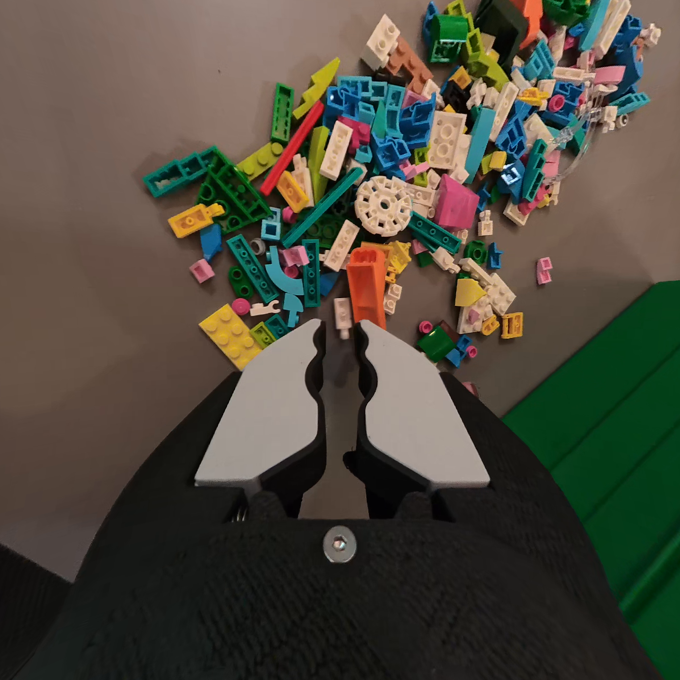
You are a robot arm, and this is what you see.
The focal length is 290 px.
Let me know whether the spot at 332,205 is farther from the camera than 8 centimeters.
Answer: yes
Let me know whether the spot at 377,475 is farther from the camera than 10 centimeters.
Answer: no
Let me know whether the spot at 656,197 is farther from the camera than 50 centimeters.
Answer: no
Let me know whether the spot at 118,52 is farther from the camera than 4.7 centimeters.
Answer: yes
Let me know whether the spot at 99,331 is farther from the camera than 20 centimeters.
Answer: no
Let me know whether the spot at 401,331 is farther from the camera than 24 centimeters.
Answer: no
